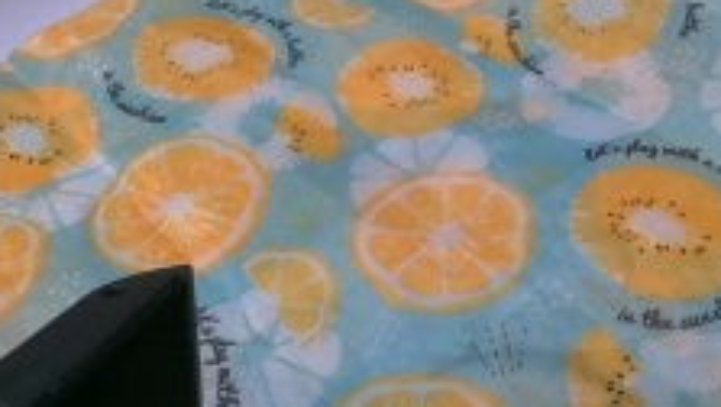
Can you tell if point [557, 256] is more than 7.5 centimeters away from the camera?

yes

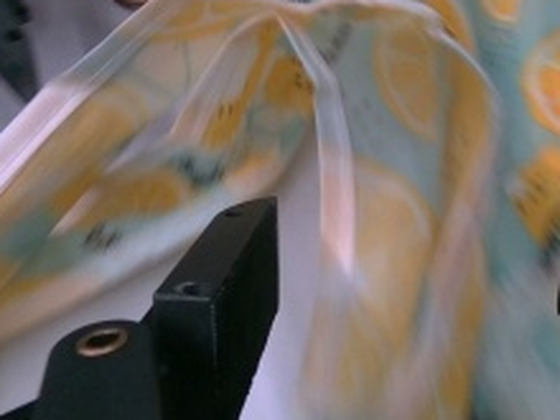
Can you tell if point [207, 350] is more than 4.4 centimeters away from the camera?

yes

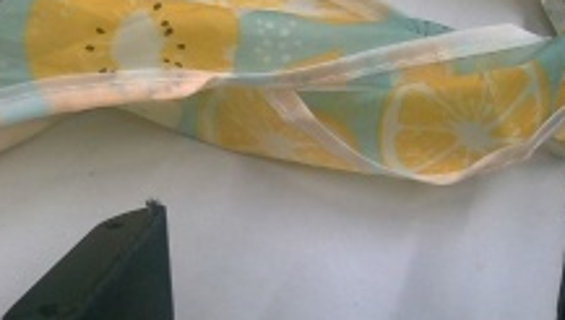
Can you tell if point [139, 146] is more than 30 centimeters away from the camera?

no

